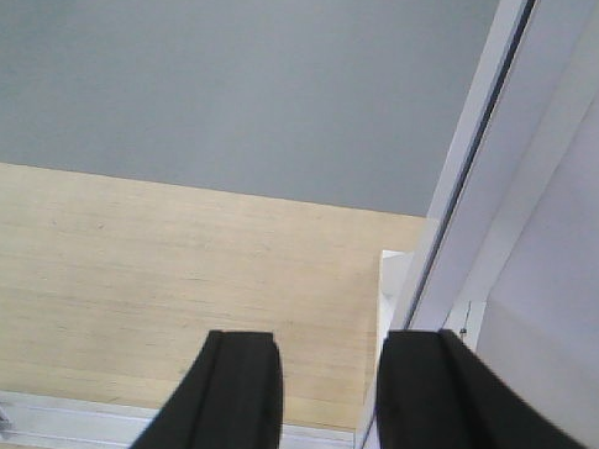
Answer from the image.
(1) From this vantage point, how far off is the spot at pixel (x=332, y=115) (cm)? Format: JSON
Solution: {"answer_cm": 160.3}
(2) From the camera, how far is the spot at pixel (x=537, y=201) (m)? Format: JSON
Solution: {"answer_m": 0.491}
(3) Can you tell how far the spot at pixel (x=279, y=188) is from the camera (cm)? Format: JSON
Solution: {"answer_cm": 143.8}
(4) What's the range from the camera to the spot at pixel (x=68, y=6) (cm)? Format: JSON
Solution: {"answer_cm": 185.2}
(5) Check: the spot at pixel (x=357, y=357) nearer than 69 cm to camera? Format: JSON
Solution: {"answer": false}
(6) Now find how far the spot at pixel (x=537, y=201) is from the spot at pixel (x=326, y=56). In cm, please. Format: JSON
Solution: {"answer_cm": 135.5}
